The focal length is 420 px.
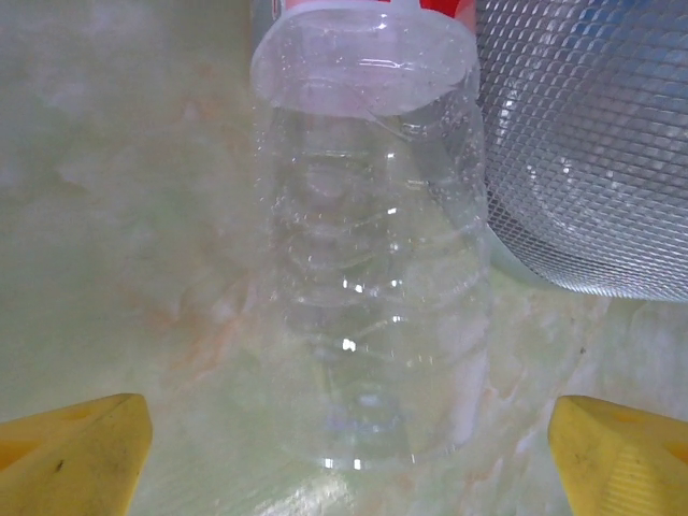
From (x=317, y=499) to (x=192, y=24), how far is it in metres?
0.167

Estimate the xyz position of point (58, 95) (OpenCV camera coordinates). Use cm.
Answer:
(-8.1, -4.6, 11.8)

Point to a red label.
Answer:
(464, 13)

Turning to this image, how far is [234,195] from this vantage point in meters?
0.140

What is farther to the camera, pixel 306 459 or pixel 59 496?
pixel 306 459

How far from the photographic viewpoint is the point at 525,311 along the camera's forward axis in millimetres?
205

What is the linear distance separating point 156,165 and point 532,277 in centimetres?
17.4

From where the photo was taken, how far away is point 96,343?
119mm

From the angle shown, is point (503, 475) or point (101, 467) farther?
point (503, 475)

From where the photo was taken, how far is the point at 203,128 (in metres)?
0.137

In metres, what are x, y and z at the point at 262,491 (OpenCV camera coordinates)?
(-0.027, 0.077, 0.139)

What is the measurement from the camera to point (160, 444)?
0.125 m

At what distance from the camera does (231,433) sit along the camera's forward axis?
0.135 metres

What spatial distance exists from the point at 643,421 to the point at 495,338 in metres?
0.120

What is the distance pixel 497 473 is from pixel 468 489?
0.018 m

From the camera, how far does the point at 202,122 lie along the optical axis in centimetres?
13.7

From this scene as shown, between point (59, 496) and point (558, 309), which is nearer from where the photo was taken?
point (59, 496)

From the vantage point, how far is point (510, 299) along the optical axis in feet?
0.657
